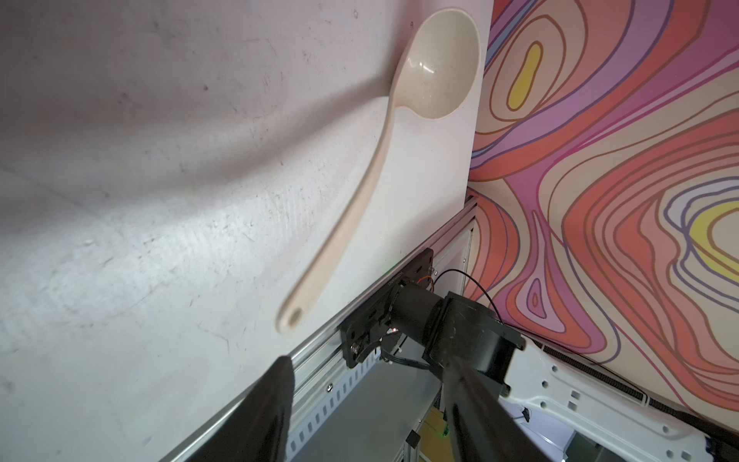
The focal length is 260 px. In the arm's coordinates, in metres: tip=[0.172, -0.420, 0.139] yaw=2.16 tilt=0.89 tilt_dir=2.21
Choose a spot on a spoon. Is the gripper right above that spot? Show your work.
Spoon: at (440, 60)
Going straight down, the gripper lands at: (218, 255)
Offset right in the picture ≈ 0.248 m
Offset up in the picture ≈ 0.122 m
Picture right, in the arm's axes = (cos(yaw), sin(yaw)) = (cos(2.16), sin(2.16)) = (-0.556, 0.831)
Picture up, in the arm's axes = (-sin(yaw), cos(yaw)) = (-0.831, -0.556)
Move = offset right · picture right + offset up · picture up = 0.248 · (-0.556, 0.831) + 0.122 · (-0.831, -0.556) = (-0.239, 0.138) m
Target = tip + move = (0.172, -0.420) + (-0.239, 0.138) = (-0.067, -0.282) m
Distance to move = √((-0.239)² + 0.138²) = 0.276 m
Lined up (within 0.02 m)? 0.276 ≥ 0.02, so no
